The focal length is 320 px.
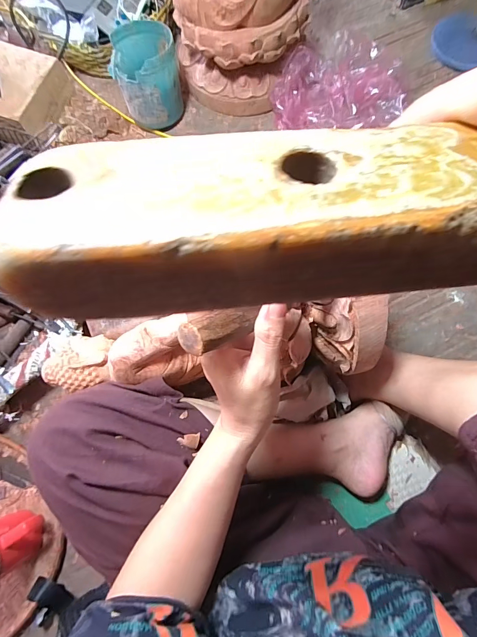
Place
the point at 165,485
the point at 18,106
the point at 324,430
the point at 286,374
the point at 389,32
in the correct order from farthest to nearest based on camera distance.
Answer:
the point at 389,32, the point at 18,106, the point at 324,430, the point at 286,374, the point at 165,485

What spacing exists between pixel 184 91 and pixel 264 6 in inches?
8.41

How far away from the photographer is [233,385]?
22.8cm

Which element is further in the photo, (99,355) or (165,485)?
(99,355)

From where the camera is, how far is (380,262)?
0.07 m

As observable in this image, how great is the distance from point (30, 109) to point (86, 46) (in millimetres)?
164

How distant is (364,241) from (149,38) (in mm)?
738

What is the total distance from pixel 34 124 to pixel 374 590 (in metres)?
0.83

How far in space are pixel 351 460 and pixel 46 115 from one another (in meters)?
0.81

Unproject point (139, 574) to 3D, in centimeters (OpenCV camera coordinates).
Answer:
(-8.4, 21.7, 27.5)

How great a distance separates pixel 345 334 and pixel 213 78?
570 mm

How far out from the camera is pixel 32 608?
17.90 inches

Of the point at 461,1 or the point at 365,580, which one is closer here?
the point at 365,580

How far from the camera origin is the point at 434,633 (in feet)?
0.63

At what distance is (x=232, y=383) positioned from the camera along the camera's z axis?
0.746 feet

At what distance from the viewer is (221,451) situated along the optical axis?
258 mm

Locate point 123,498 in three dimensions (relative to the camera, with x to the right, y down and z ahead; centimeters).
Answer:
(-10.6, 16.6, 29.8)

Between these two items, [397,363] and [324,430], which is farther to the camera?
[324,430]

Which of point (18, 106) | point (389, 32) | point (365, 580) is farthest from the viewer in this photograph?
point (389, 32)

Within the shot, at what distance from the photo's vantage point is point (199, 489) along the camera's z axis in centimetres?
25.9

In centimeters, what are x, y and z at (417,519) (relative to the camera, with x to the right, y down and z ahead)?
(19.6, 21.9, 35.4)

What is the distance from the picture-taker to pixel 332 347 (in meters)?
0.36

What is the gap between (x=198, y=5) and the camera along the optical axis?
1.697 ft
